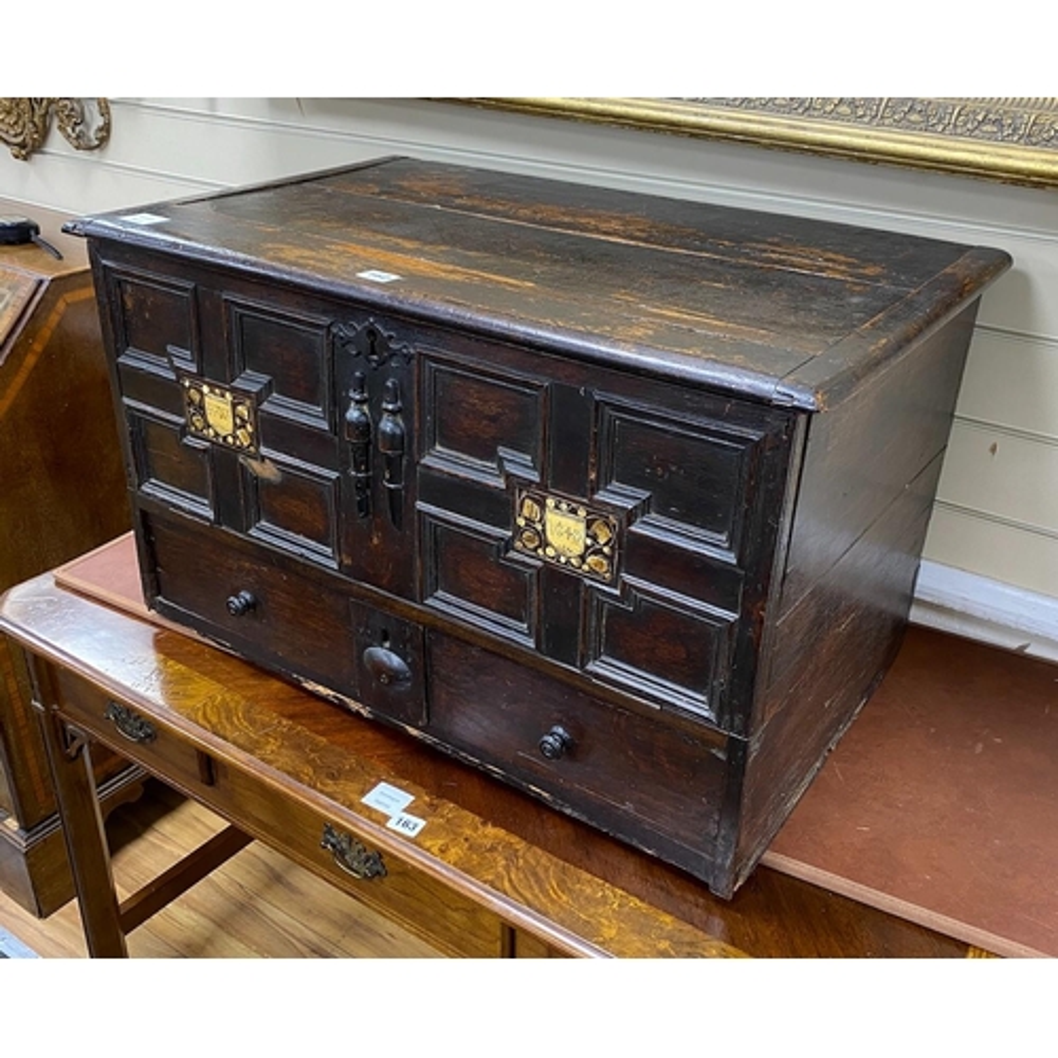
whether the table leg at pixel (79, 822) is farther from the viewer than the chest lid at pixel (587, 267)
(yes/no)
yes
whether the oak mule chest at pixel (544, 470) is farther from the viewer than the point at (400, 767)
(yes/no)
no
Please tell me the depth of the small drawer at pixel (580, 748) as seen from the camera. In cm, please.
approx. 136.9 centimetres
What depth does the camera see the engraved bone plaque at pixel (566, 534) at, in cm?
approx. 127.9 centimetres
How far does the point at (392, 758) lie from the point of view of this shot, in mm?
approx. 1480 millimetres
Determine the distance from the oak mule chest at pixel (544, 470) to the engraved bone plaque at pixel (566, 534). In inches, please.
approx. 2.1 inches
